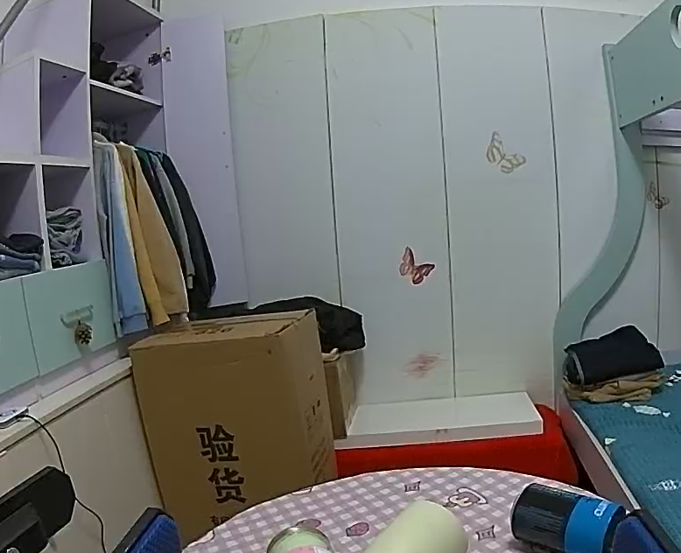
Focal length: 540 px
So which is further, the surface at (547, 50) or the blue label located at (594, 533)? The surface at (547, 50)
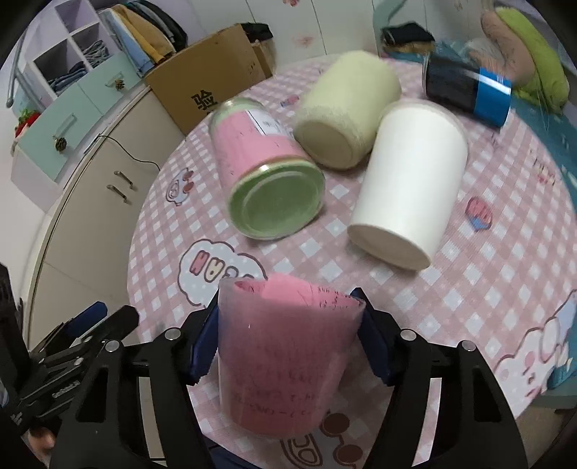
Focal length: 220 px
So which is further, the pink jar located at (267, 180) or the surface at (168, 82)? The surface at (168, 82)
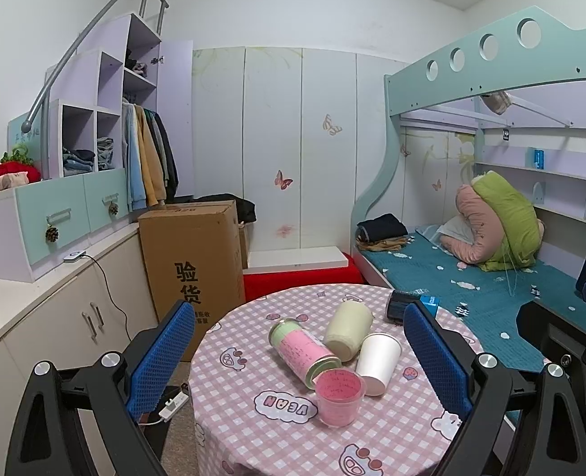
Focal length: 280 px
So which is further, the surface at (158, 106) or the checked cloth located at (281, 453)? The surface at (158, 106)
